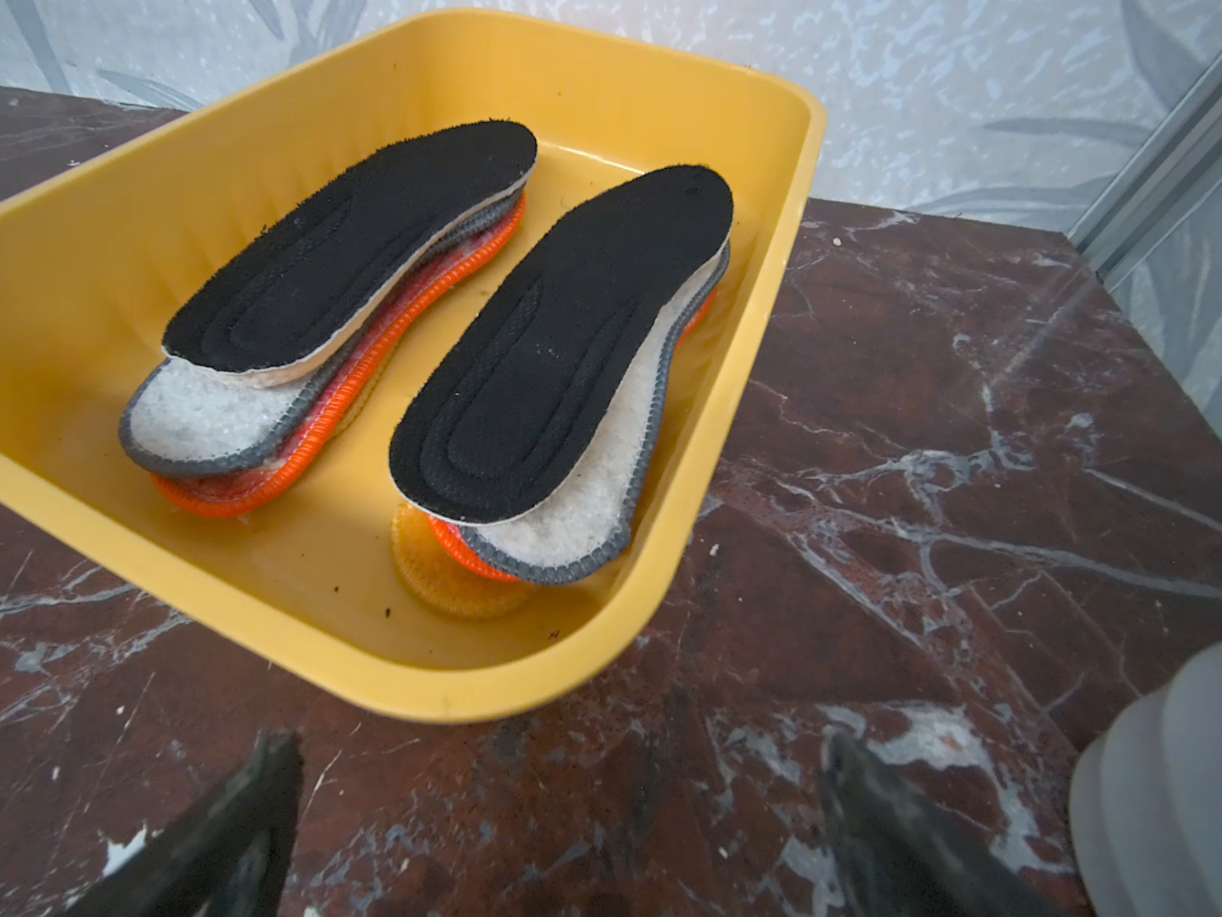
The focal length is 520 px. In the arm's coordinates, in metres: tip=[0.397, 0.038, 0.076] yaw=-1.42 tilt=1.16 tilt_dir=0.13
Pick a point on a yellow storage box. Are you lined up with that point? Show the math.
Yellow storage box: pixel (40, 239)
Spot straight below the gripper: (547, 814)
Error right in the picture ≈ -0.184 m
Error up in the picture ≈ 0.149 m
Picture right, in the arm's axes = (cos(yaw), sin(yaw)) = (cos(-1.42), sin(-1.42)) = (0.150, -0.989)
Picture up, in the arm's axes = (-sin(yaw), cos(yaw)) = (0.989, 0.150)
Move = error right * picture right + error up * picture up = -0.184 * (0.150, -0.989) + 0.149 * (0.989, 0.150) = (0.120, 0.204) m
Target = tip + move = (0.397, 0.038) + (0.120, 0.204) = (0.517, 0.242) m
Length of the move = sqrt(0.120^2 + 0.204^2) = 0.237 m
Lined up (within 0.02 m)? 0.237 >= 0.02, so no
